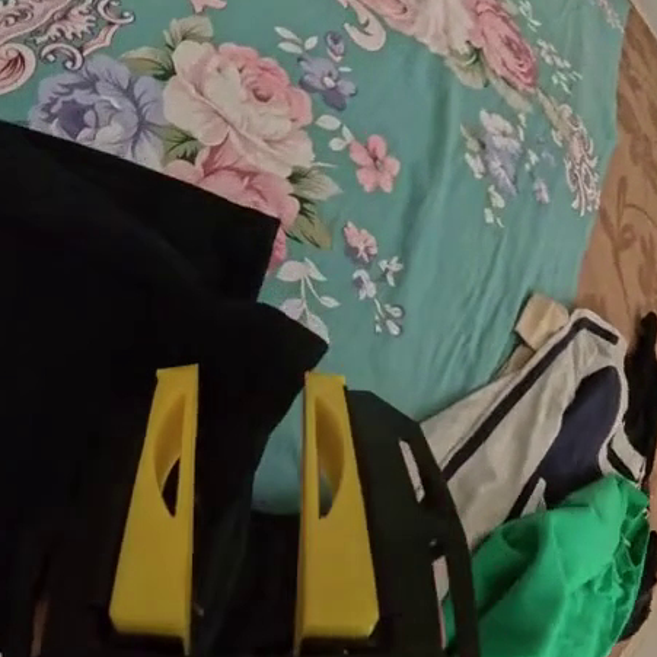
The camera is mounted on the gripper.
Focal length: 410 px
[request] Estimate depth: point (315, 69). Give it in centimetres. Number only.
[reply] 25.5
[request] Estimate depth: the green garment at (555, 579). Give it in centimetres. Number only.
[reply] 21.1
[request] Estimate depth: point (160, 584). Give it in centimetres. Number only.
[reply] 5.5
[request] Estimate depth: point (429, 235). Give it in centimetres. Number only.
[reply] 29.3
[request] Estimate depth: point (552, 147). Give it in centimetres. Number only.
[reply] 39.5
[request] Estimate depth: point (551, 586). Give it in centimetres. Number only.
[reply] 20.6
